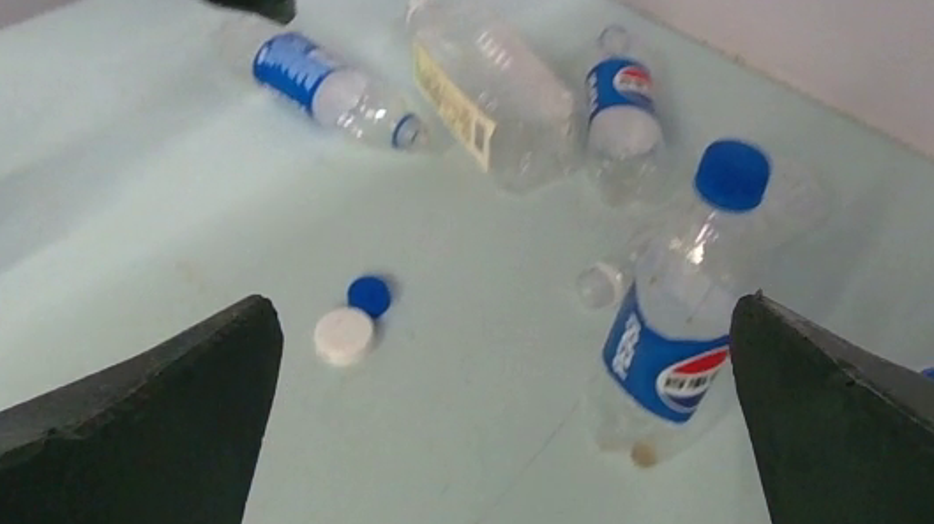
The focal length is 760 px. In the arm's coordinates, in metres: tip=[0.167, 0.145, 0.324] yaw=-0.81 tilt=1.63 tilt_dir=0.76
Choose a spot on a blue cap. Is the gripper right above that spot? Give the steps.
Blue cap: pixel (731, 180)
Where the gripper would land: below the picture
Error right in the picture ≈ 0.101 m
Error up in the picture ≈ 0.140 m
Picture right, in the arm's axes = (cos(yaw), sin(yaw)) = (cos(-0.81), sin(-0.81)) = (0.689, -0.724)
Picture up, in the arm's axes = (-sin(yaw), cos(yaw)) = (0.724, 0.689)
Move = error right · picture right + error up · picture up = 0.101 · (0.689, -0.724) + 0.140 · (0.724, 0.689) = (0.171, 0.023) m
New position = tip + move = (0.167, 0.145) + (0.171, 0.023) = (0.338, 0.168) m
Distance to move = √(0.171² + 0.023²) = 0.173 m
Lined up (within 0.02 m)? 0.173 ≥ 0.02, so no
